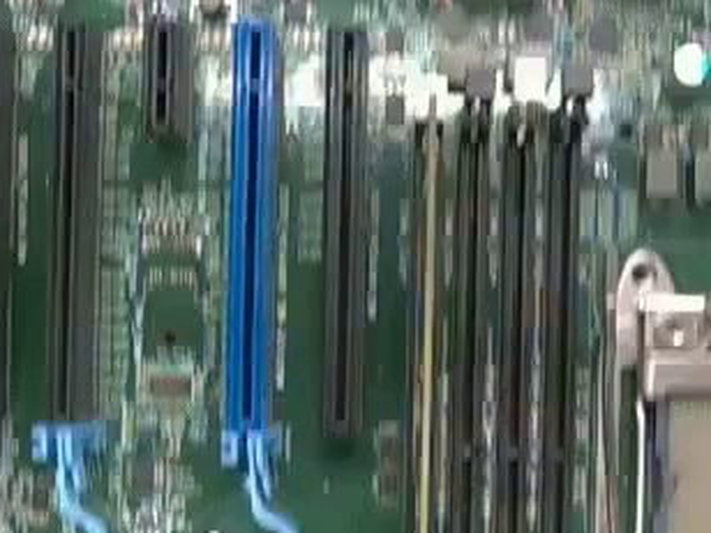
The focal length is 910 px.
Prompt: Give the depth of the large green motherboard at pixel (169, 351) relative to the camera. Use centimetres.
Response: 20.7 cm

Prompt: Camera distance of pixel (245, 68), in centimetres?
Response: 20.4 cm

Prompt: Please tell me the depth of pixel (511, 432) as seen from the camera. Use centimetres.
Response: 19.9 cm

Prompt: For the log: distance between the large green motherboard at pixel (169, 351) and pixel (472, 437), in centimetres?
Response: 7.1 cm

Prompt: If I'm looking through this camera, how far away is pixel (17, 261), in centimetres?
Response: 21.0 cm

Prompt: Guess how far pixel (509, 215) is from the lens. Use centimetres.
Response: 20.3 cm

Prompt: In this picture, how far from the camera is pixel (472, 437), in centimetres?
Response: 20.0 cm

